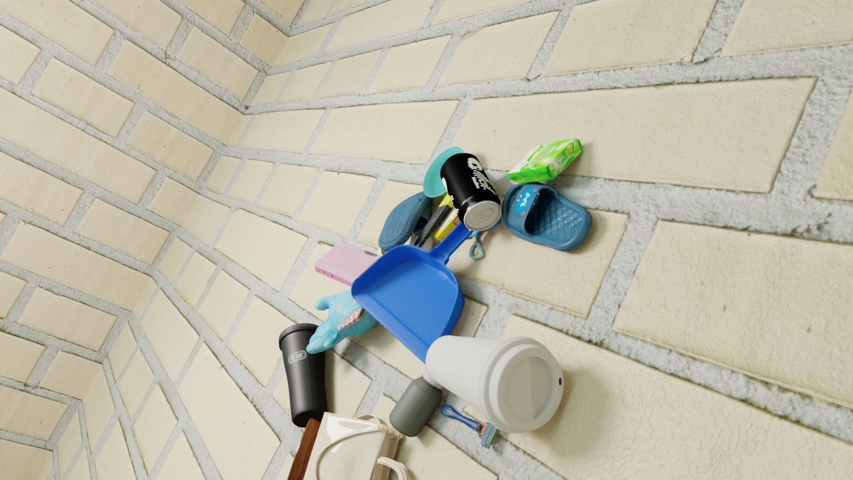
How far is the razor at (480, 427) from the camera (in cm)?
95.7
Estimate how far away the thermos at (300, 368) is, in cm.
131.5
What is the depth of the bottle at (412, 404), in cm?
103.0
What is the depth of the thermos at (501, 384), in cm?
91.2
